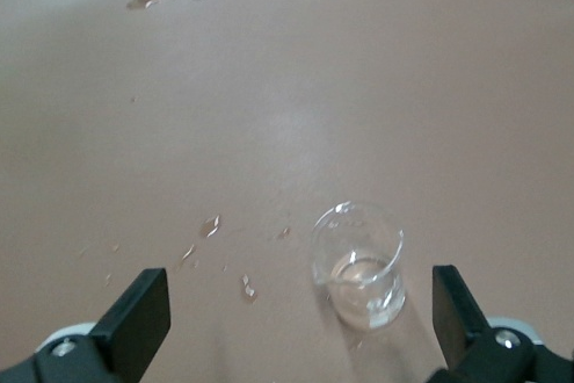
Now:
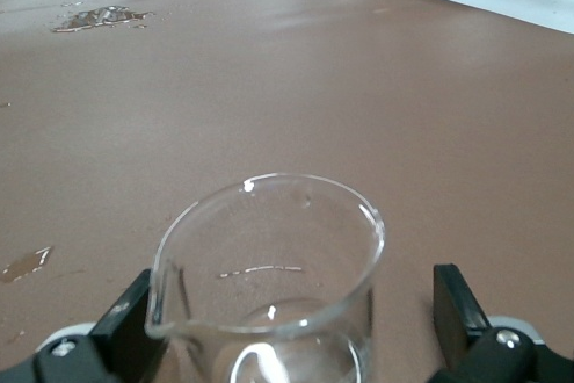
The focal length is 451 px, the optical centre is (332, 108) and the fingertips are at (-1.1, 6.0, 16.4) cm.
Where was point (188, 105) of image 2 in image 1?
[264, 93]
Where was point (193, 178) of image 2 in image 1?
[285, 162]
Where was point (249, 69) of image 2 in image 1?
[301, 49]
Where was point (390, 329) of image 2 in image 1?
[411, 278]
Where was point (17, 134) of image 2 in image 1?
[155, 128]
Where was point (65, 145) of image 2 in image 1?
[192, 137]
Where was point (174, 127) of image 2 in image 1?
[260, 116]
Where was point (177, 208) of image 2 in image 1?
[282, 186]
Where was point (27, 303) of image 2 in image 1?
[221, 249]
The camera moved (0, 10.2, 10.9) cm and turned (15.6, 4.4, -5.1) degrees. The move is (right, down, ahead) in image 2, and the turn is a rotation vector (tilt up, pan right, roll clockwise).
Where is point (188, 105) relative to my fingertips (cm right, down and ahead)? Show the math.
Same point in image 1: (264, 93)
Lens distortion: small
Corrected for the turn = (264, 93) rotated by (-15.6, -4.4, 5.1) degrees = (222, 211)
Disparity in y = 211 − 105 = 106 px
Pixels from centre = 211 − 108 = 103 px
Depth = (focal length × move down − pixels from centre × move ahead) / disparity = (451 × 10.2 − 103 × 10.9) / 106 = (4600.2 − 1122.7) / 106 = 3477.5 / 106 = 32.8 cm
Right of the camera = (x − centre x) × depth / focal length = (188 − 332) × 32.8 / 451 = -10.5 cm
Down from the camera = (y − centre y) × depth / focal length = (105 − 108) × 32.8 / 451 = -0.2 cm
From the fingertips = (right, down, depth) − fingertips = (-10.5, -0.2, 32.8) − (-1.1, 6.0, 16.4) = (-9.4, -6.2, 16.4) cm
Between the fingers? no
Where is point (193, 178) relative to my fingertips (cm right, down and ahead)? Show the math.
Same point in image 1: (285, 162)
Lens distortion: small
Corrected for the turn = (285, 162) rotated by (-15.6, -4.4, 5.1) degrees = (234, 289)
Disparity in y = 289 − 178 = 111 px
Pixels from centre = 289 − 108 = 181 px
Depth = (focal length × move down − pixels from centre × move ahead) / disparity = (451 × 10.2 − 181 × 10.9) / 111 = (4600.2 − 1972.9) / 111 = 2627.3 / 111 = 23.7 cm
Right of the camera = (x − centre x) × depth / focal length = (193 − 332) × 23.7 / 451 = -7.3 cm
Down from the camera = (y − centre y) × depth / focal length = (178 − 108) × 23.7 / 451 = 3.7 cm
From the fingertips = (right, down, depth) − fingertips = (-7.3, 3.7, 23.7) − (-1.1, 6.0, 16.4) = (-6.2, -2.3, 7.3) cm
Between the fingers? no
